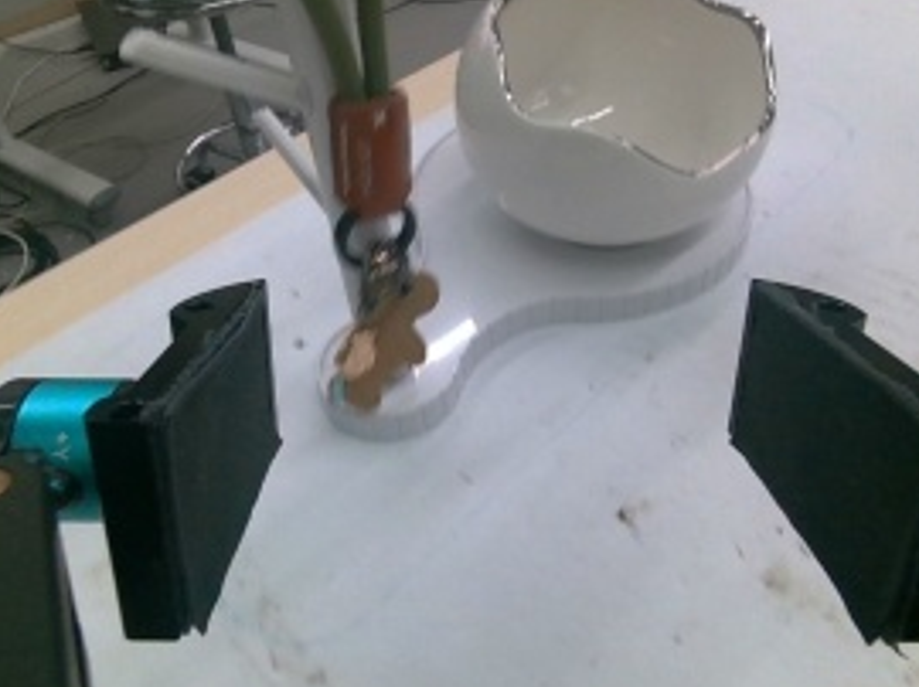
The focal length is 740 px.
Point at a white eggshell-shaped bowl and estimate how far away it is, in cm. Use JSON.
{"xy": [617, 69], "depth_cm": 35.3}
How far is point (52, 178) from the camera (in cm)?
146.3
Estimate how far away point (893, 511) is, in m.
0.076
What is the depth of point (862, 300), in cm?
32.0
